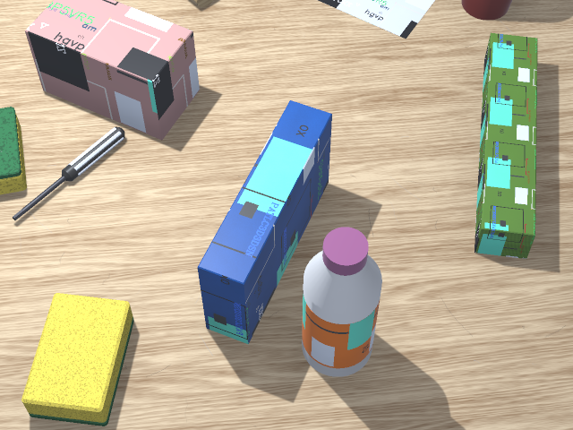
- farthest of the bottle at pixel column 340, row 304 and the box at pixel column 508, row 148: the box
- the screwdriver at pixel column 81, row 164 z-depth: 854 mm
- farther-by the surface at column 286, row 16 vs the sponge at pixel column 79, row 359: 237 mm
- the surface at column 362, row 245 depth estimate: 653 mm
